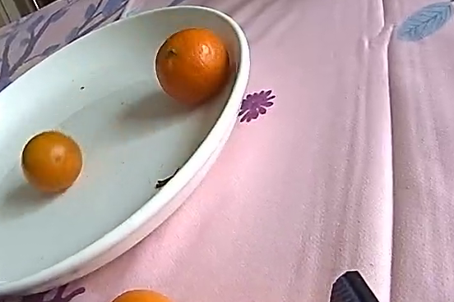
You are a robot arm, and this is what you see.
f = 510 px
**If the larger tangerine at pixel (192, 66) and the small orange at pixel (52, 162) got mixed up and traded places, where would the larger tangerine at pixel (192, 66) sit relative to the small orange at pixel (52, 162) afterward, left or right?**
Left.

**Suppose the picture is mirrored left-to-right. Is the larger tangerine at pixel (192, 66) then to the right or left of the small orange at pixel (52, 162)?**
Left.

